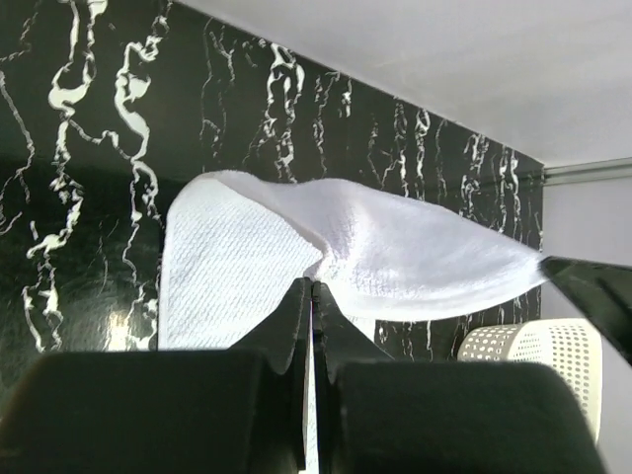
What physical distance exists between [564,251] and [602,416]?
0.305m

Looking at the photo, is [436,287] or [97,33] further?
[97,33]

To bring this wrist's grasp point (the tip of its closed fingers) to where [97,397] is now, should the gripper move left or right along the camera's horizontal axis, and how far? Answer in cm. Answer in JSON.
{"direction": "left", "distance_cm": 1.6}

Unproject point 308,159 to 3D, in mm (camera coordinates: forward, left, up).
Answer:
(386, 9, 81)

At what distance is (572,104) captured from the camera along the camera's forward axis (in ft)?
1.522

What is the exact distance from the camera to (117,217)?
278 millimetres

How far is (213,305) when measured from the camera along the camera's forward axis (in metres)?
0.318

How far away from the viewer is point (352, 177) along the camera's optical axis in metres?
0.423

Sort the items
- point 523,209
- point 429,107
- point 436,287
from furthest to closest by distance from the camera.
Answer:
1. point 523,209
2. point 429,107
3. point 436,287

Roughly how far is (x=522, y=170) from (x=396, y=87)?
0.359 m

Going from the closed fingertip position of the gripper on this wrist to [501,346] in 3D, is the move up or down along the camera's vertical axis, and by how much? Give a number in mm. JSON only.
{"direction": "down", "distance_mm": 114}

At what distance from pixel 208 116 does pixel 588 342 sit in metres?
0.725

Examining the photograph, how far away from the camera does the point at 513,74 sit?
0.400 m

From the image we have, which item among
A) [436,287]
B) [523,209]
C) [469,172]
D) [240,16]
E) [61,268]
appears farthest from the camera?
[523,209]

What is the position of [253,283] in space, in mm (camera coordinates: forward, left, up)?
(335, 56, -38)

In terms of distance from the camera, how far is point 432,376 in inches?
1.30

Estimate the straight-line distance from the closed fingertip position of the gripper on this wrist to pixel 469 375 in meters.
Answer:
0.117

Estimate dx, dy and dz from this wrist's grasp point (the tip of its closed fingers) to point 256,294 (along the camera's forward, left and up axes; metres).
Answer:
(0.187, 0.051, -0.028)

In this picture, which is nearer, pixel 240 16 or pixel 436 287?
pixel 436 287

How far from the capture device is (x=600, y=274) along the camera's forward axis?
27.1cm

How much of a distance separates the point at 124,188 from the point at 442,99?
1.238 ft

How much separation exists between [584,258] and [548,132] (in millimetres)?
304

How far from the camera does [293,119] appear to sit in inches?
14.76

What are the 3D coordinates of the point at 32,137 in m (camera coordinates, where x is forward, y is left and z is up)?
(0.247, 0.186, 0.067)

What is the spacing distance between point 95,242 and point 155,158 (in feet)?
0.251

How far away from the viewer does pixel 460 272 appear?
0.246m

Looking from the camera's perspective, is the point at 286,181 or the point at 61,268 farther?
the point at 286,181
